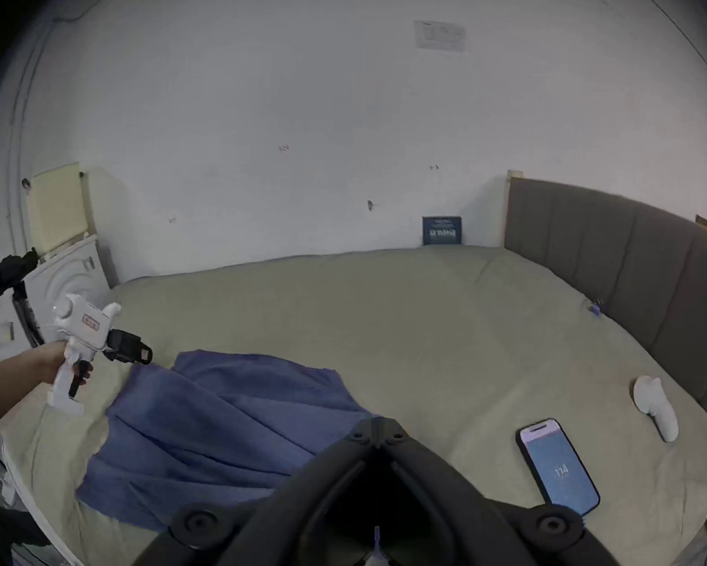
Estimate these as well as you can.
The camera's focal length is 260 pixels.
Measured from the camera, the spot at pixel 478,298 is 56.2 cm away.
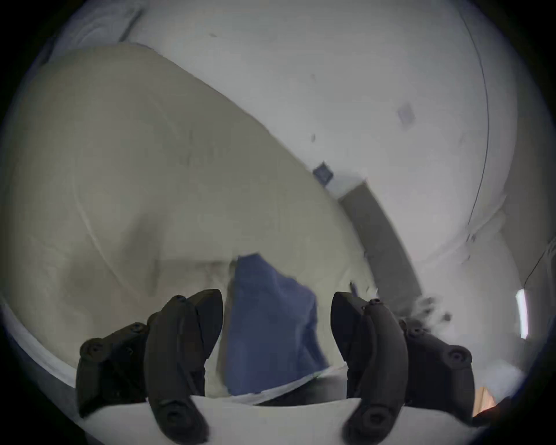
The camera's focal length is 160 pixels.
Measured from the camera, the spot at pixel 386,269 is 86.1 cm away.
